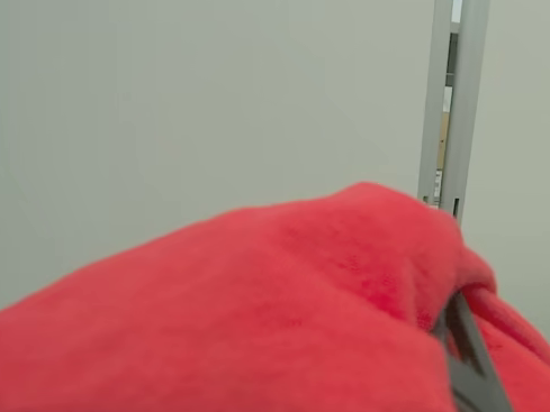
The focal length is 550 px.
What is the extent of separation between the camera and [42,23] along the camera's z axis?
0.65 metres

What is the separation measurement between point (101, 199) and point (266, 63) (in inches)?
9.98

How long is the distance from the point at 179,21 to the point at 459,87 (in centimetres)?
38.3

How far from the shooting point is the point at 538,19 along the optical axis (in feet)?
2.60

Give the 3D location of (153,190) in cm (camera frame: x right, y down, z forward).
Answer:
(-14.0, -1.7, 71.4)

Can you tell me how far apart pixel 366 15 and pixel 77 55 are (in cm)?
34.5

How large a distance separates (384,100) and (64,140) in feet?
1.29

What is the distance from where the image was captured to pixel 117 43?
2.208ft

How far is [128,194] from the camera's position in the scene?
708 mm

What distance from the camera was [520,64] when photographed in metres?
0.80

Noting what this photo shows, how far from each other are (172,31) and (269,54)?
0.368 feet

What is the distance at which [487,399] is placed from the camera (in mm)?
71

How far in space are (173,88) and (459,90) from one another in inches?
15.35

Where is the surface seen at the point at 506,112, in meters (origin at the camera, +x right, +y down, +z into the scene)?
(0.352, -0.147, 0.810)

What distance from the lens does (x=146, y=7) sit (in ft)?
2.21

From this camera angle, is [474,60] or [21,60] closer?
[21,60]

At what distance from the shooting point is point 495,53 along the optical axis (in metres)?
0.79

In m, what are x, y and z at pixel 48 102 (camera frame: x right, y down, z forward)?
(-0.236, -0.109, 0.670)

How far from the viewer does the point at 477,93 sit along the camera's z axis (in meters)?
0.79
